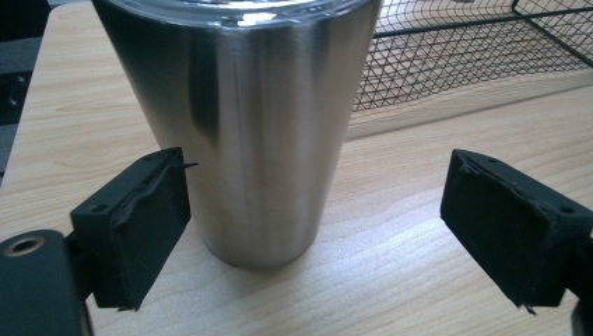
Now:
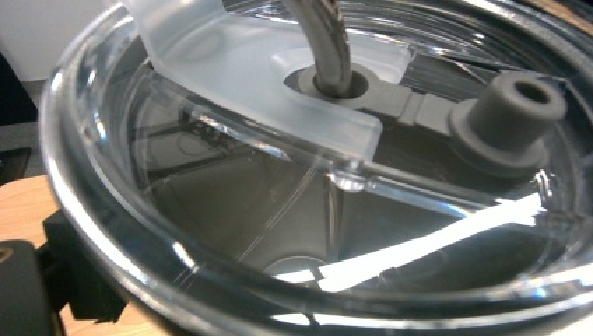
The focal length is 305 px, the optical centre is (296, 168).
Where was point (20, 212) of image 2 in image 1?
[81, 23]
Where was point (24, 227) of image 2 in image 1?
[87, 33]
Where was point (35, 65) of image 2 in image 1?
out of view
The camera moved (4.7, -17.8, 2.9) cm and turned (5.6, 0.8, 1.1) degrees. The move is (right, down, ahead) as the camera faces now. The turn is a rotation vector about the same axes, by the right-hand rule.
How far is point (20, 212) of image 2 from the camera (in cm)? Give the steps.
Match in image 1: (81, 23)
Lens distortion: small
Corrected for the turn = (81, 23) rotated by (-5.6, -0.8, -1.1) degrees = (81, 61)
Parallax in y = 61 − 212 = -151 px
Pixels from centre = 61 − 168 = -107 px
Depth = (focal length × move down − pixels from centre × move ahead) / parallax = (305 × (-17.8) − (-107) × 2.9) / (-151) = (-5429 − (-310.3)) / (-151) = -5118.7 / (-151) = 33.9 cm
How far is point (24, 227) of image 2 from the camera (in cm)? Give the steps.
Match in image 1: (87, 33)
Lens distortion: small
Corrected for the turn = (87, 33) rotated by (-5.6, -0.8, -1.1) degrees = (86, 70)
Parallax in y = 70 − 227 = -157 px
Pixels from centre = 70 − 168 = -98 px
Depth = (focal length × move down − pixels from centre × move ahead) / parallax = (305 × (-17.8) − (-98) × 2.9) / (-157) = (-5429 − (-284.2)) / (-157) = -5144.8 / (-157) = 32.8 cm
